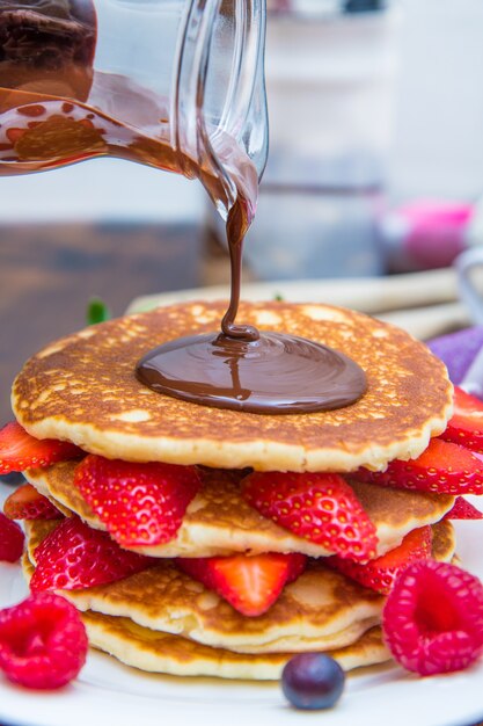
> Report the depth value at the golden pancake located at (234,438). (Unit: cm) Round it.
37 centimetres
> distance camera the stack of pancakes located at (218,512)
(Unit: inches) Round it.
15 inches
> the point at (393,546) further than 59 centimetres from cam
no
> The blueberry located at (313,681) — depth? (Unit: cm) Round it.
35 centimetres
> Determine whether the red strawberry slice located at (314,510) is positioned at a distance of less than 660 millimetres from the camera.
yes
